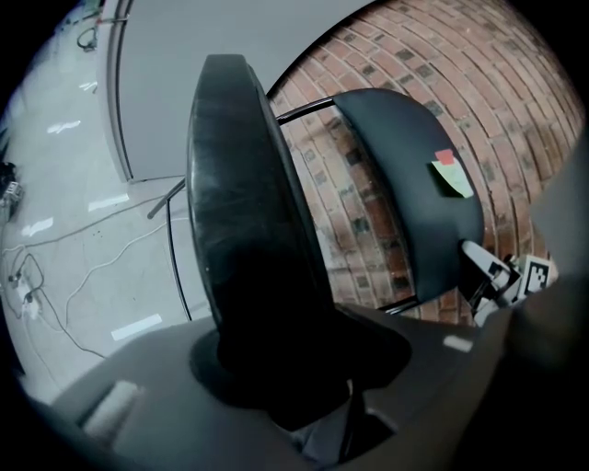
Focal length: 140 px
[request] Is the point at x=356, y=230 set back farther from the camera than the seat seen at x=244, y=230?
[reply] Yes
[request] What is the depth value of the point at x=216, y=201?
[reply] 0.074 metres
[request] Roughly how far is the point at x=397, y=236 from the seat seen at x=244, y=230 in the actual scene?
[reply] 0.360 metres
